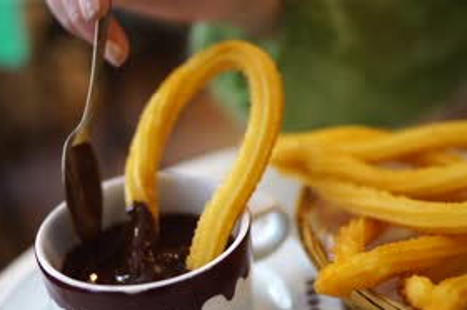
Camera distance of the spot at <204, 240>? 0.38 metres
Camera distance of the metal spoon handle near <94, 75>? 0.40 metres
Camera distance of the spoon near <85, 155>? 0.41 metres
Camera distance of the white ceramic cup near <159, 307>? 0.36 metres
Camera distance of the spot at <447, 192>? 0.43 metres
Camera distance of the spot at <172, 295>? 0.36 metres
